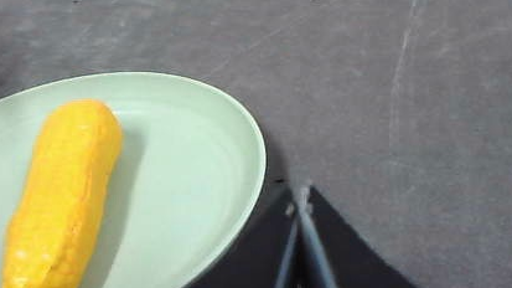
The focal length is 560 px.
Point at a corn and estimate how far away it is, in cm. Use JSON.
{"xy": [61, 200], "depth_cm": 25.7}
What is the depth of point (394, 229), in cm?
28.3
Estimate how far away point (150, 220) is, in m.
0.29
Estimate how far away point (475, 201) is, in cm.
29.6
